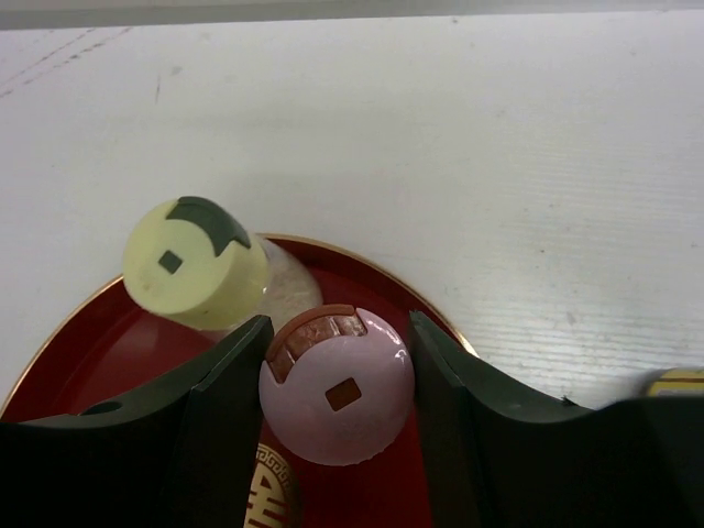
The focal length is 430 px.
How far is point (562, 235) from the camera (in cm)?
24.8
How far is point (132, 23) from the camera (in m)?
0.371
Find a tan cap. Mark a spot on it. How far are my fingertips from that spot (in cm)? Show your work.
Where the fingertips would meet: at (339, 324), depth ≈ 14.9 cm
Tan cap: at (194, 268), depth ≈ 15.7 cm
Forward = object depth − fingertip depth = 15.7 − 14.9 = 0.8 cm
Right of the fingertips ≈ -5.3 cm
Down from the fingertips ≈ -1.9 cm
Total distance = √(forward² + right² + down²) = √(0.8² + (-5.3)² + (-1.9)²) = 5.7 cm
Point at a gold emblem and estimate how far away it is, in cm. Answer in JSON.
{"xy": [272, 506], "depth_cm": 23.0}
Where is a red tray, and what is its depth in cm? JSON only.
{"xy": [111, 347], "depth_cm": 27.4}
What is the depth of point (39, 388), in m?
0.260
